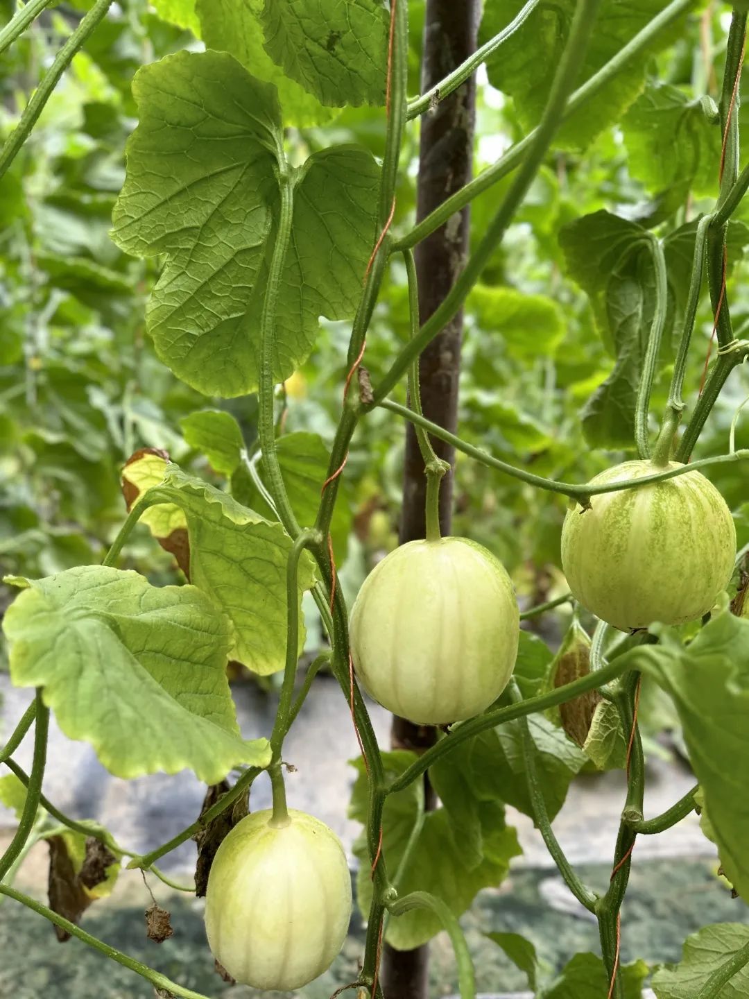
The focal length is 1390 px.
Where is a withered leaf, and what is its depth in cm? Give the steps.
Position in the image: (570, 672)
Edges: (572, 624), (580, 747)
Size in pixels = √((580 - 572)² + (747 - 624)²) = 123 px
Physical size ≈ 7.1 cm
Distance = focal length · physical size / size in pixels = 1390 · 7.1 / 123 = 80.2 cm
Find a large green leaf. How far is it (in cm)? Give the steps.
Position in the image: (236, 222)
Edges: (191, 54), (278, 378)
Size in pixels = √((278 - 191)² + (378 - 54)²) = 335 px
Physical size ≈ 17.5 cm
Distance = focal length · physical size / size in pixels = 1390 · 17.5 / 335 = 72.6 cm
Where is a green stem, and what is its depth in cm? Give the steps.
Position in the image: (270, 349)
Edges: (279, 148), (290, 535)
Size in pixels = √((290 - 279)² + (535 - 148)²) = 387 px
Physical size ≈ 18.6 cm
Distance = focal length · physical size / size in pixels = 1390 · 18.6 / 387 = 66.8 cm
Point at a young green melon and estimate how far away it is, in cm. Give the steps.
Position in the image: (437, 631)
Edges: (419, 723), (454, 538)
Size in pixels = √((454 - 419)² + (723 - 538)²) = 188 px
Physical size ≈ 8.5 cm
Distance = focal length · physical size / size in pixels = 1390 · 8.5 / 188 = 62.8 cm
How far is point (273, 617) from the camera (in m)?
0.717
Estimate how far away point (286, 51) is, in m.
0.693
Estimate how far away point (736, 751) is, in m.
0.517
